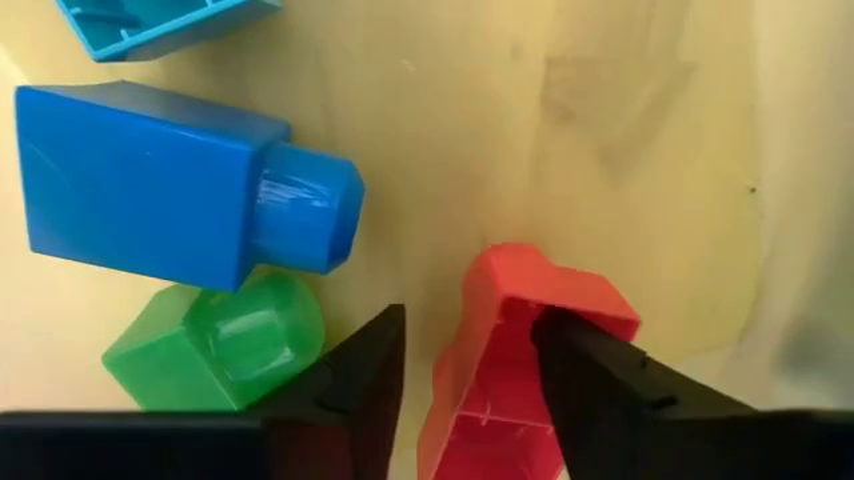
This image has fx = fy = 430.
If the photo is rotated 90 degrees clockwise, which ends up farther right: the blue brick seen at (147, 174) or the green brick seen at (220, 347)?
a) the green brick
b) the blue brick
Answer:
b
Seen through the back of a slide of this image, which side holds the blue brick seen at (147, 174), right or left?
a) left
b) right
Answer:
b
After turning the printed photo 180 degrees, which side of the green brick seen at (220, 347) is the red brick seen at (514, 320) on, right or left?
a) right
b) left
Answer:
b
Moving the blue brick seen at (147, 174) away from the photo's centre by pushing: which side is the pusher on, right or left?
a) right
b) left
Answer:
a
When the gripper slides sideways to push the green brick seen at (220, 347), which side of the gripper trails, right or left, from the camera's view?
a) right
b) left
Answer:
a
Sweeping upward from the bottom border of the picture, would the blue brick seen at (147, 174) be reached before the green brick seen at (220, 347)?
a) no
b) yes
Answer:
a
